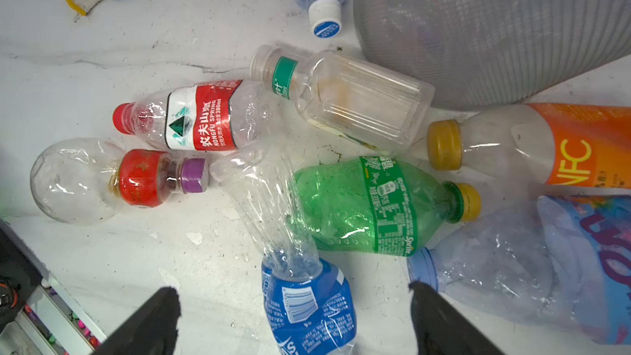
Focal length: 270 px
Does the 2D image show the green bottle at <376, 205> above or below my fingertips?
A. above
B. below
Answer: A
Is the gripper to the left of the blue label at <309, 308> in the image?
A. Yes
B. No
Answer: A
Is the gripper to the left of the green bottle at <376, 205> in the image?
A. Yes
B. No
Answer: A
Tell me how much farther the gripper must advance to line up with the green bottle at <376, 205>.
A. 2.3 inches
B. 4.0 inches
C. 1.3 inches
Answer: B
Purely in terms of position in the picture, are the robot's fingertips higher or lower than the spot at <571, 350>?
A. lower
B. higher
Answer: B
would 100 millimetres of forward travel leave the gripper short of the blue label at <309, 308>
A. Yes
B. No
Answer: B
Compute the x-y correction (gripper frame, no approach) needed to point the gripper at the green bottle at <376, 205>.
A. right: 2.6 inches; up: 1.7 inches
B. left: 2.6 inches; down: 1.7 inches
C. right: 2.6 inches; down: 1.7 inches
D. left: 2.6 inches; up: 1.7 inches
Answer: C
